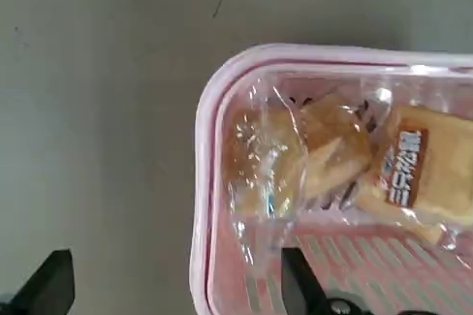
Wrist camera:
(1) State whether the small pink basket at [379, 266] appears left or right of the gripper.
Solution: Should be right.
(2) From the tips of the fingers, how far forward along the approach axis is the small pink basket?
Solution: 0.160 m from the fingertips.
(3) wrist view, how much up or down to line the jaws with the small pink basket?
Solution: Target offset 0.090 m down.
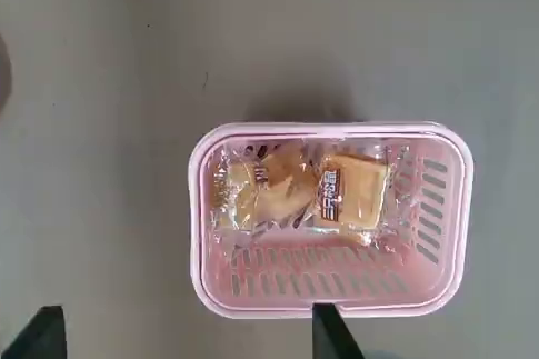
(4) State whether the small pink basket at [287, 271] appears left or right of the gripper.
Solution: Should be right.
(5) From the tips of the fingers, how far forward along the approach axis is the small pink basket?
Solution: 0.344 m from the fingertips.
